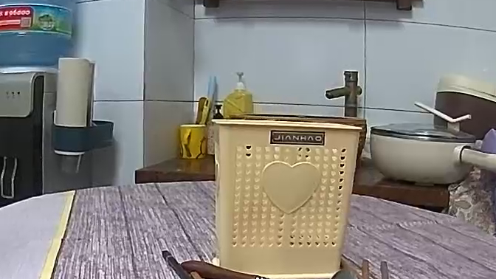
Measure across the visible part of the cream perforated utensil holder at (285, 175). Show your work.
Actual size ~ 13.3 cm
Edges: (216, 198), (349, 198)
Apparent size = 349 - 216 = 133 px
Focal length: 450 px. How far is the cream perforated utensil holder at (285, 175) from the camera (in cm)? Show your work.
Distance = focal length * actual size / apparent size = 450 * 13.3 / 133 = 45.0 cm
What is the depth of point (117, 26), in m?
1.21
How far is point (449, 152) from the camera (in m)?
0.91
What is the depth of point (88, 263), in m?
0.48
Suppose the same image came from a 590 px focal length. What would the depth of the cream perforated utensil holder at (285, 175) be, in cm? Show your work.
Distance = focal length * actual size / apparent size = 590 * 13.3 / 133 = 59.0 cm
